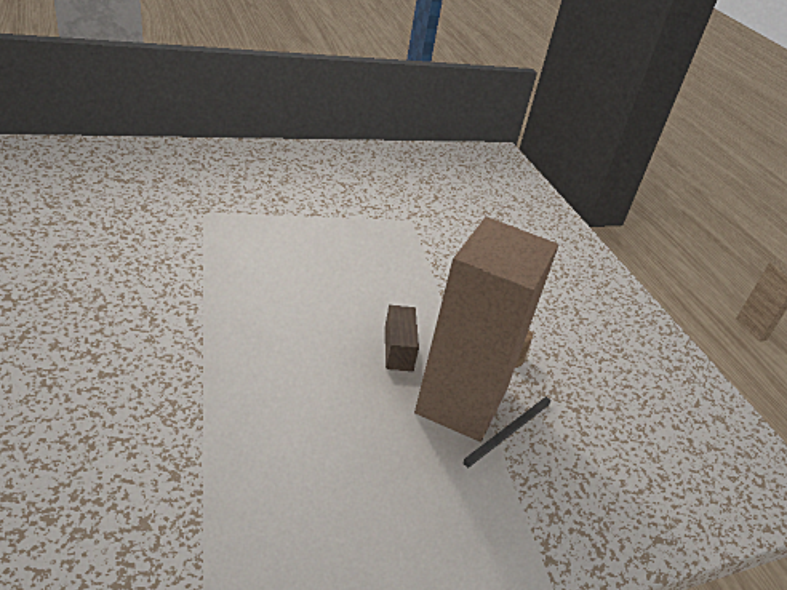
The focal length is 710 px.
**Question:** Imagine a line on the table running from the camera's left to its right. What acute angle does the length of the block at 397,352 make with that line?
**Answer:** ~88 degrees.

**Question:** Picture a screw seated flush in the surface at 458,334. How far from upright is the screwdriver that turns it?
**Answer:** ~90 degrees.

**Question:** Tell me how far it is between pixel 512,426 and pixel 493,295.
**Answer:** ~19 centimeters.

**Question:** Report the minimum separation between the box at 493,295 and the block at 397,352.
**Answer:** ~3 centimeters.

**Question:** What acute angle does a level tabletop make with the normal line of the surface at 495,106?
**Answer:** ~0 degrees.

